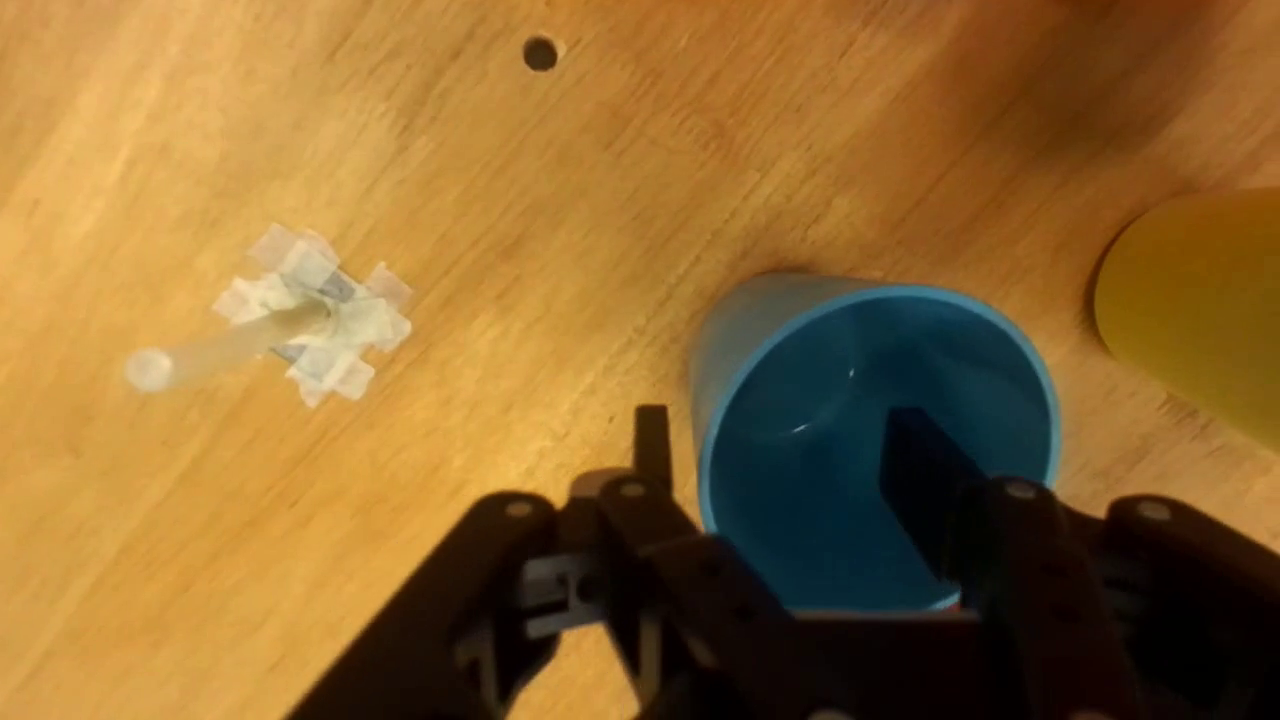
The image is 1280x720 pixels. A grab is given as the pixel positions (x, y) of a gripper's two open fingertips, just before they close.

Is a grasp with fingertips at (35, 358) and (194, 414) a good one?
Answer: No

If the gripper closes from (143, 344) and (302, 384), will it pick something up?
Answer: Yes

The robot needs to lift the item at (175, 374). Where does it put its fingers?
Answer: [[145, 335], [294, 385]]

